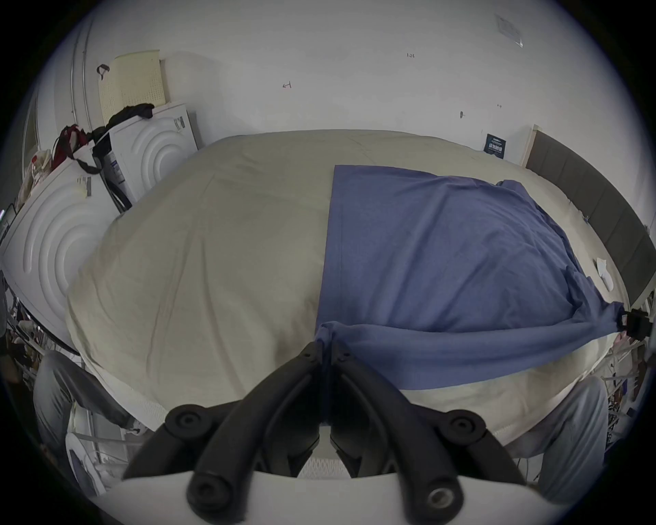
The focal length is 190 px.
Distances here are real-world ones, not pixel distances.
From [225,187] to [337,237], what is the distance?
0.322 m

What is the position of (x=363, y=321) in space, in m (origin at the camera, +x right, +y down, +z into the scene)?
(0.033, 0.056, 0.180)

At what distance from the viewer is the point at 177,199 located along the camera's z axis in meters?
0.391

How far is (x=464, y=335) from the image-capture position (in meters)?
0.142

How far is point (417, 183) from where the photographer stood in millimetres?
365

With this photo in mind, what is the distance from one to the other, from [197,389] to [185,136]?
1.227m

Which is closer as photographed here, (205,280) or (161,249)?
(205,280)

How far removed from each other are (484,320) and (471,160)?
73.7 cm

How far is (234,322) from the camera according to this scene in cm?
18.3

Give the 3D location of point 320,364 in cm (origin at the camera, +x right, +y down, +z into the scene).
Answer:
(-0.4, 5.0, 8.8)

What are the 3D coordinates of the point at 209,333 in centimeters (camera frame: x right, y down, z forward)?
(-12.7, 7.5, 17.4)

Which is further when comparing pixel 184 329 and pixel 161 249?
pixel 161 249

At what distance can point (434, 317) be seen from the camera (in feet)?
0.578

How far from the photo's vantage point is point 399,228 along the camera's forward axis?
0.270 m

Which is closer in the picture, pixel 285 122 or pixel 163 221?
pixel 163 221

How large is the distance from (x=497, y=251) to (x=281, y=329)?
333 mm

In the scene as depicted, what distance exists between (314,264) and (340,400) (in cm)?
16.8

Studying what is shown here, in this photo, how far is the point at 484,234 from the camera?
10.19 inches

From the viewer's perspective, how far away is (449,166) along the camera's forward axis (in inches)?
18.59

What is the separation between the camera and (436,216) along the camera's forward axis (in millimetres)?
283

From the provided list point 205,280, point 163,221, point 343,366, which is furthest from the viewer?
point 163,221

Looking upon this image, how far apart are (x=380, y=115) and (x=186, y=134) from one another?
108.0 centimetres

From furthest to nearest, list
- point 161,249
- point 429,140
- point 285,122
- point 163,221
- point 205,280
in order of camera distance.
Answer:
point 285,122
point 429,140
point 163,221
point 161,249
point 205,280
